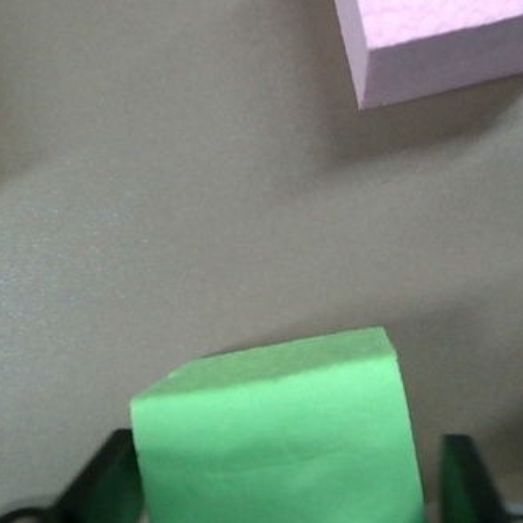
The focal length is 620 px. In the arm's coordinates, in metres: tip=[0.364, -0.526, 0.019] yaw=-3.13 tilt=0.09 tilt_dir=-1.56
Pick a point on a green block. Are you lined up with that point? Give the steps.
Green block: at (282, 485)
Where the gripper would land: (292, 475)
Gap right in the image ≈ 0.000 m
Gap up in the image ≈ 0.009 m
Image right, in the arm's axes = (cos(yaw), sin(yaw)) = (cos(-3.13), sin(-3.13)) = (-1.000, -0.012)
Image up, in the arm's axes = (-sin(yaw), cos(yaw)) = (0.012, -1.000)
Move = gap right · image right + gap up · image up = 0.000 · (-1.000, -0.012) + 0.009 · (0.012, -1.000) = (0.000, -0.009) m
Goal = tip + move = (0.364, -0.526) + (0.000, -0.009) = (0.364, -0.535) m
Length of the move = √(0.000² + (-0.009)²) = 0.009 m
Lined up (within 0.02 m)? 0.009 < 0.02, so yes
